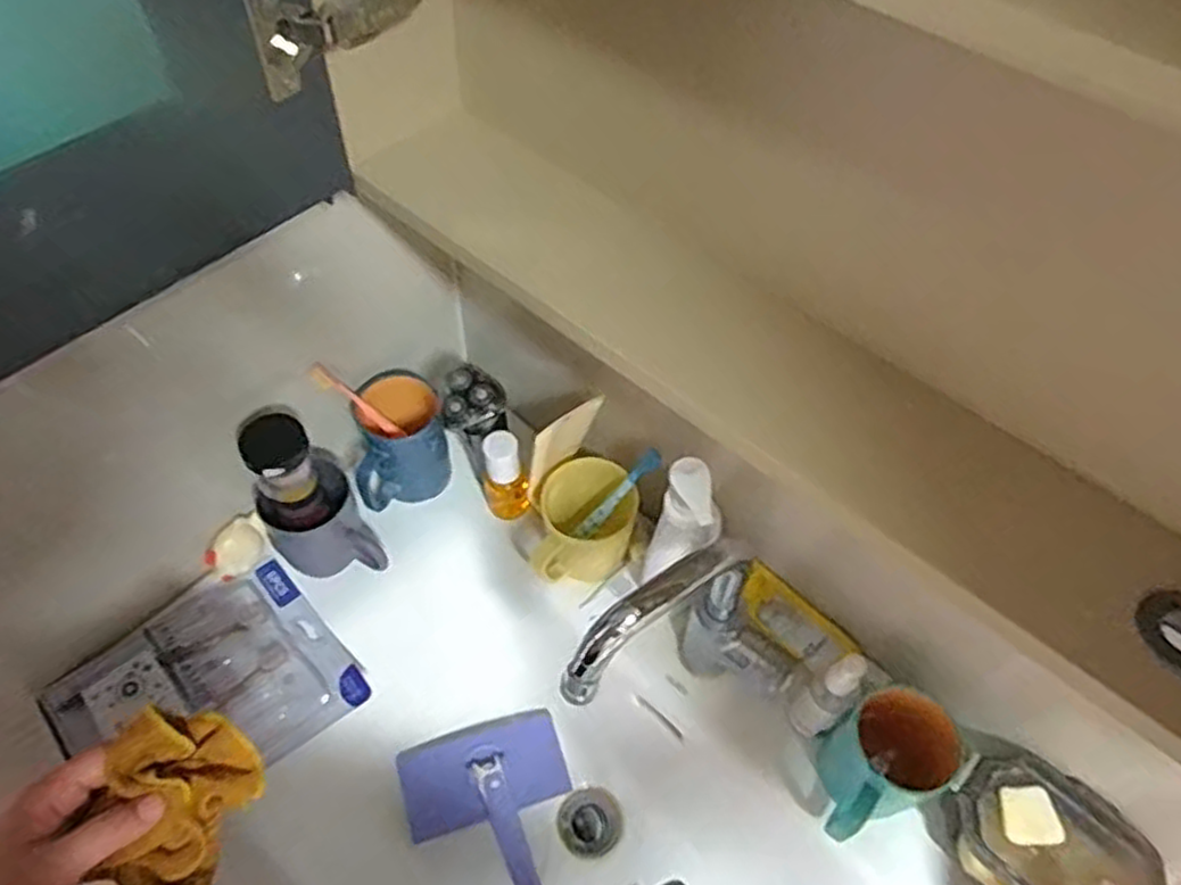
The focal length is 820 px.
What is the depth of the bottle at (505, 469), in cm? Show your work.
Edge pixels: (492, 431), (513, 520)
Actual span ~ 8.8 cm
Apparent span = sqrt((513 - 492)**2 + (520 - 431)**2) = 91 px
Depth = focal length * actual span / apparent span = 820 * 8.8 / 91 = 79.3 cm
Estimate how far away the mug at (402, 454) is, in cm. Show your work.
Edge pixels: (402, 368), (403, 503)
Actual span ~ 13.3 cm
Apparent span = sqrt((403 - 402)**2 + (503 - 368)**2) = 135 px
Depth = focal length * actual span / apparent span = 820 * 13.3 / 135 = 80.8 cm
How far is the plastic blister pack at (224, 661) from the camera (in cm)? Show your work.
Edge pixels: (60, 752), (299, 587)
Actual span ~ 24.9 cm
Apparent span = sqrt((299 - 60)**2 + (752 - 587)**2) = 290 px
Depth = focal length * actual span / apparent span = 820 * 24.9 / 290 = 70.4 cm
